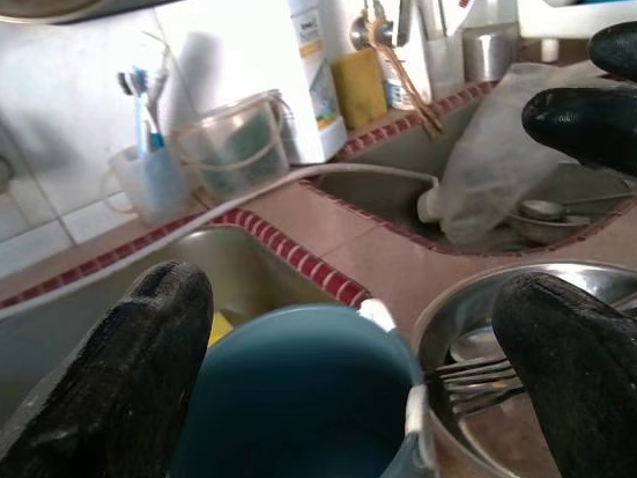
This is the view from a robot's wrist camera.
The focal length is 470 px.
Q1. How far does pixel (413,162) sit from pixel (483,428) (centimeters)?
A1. 47.7

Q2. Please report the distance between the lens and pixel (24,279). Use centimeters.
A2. 49.6

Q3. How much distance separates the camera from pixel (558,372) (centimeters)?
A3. 7.8

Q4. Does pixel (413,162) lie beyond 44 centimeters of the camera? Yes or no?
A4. Yes

